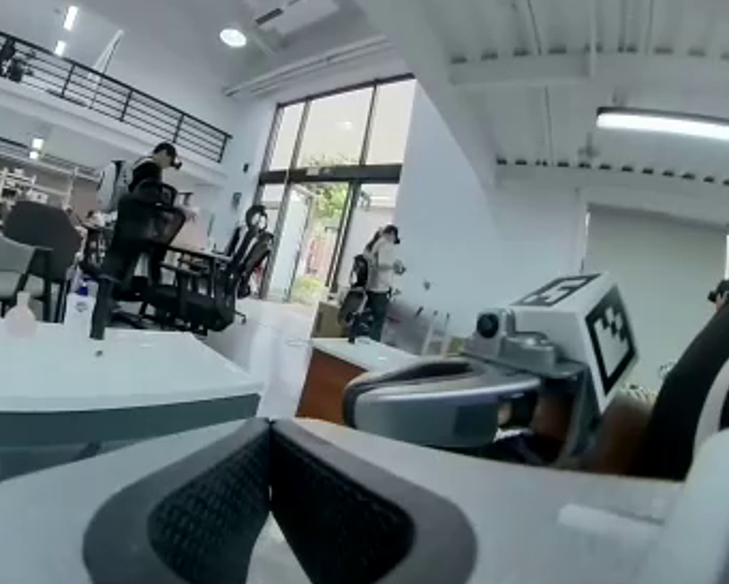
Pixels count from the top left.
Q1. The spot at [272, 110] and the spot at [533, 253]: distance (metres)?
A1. 5.784 metres.

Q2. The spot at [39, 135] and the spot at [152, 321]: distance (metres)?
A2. 5.172 metres.

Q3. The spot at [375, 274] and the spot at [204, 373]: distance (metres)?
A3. 2.949 metres.

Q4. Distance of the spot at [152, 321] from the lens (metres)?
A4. 2.395 metres.

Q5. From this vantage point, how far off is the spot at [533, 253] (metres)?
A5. 3.629 metres.

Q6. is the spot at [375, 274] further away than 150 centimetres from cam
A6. Yes.

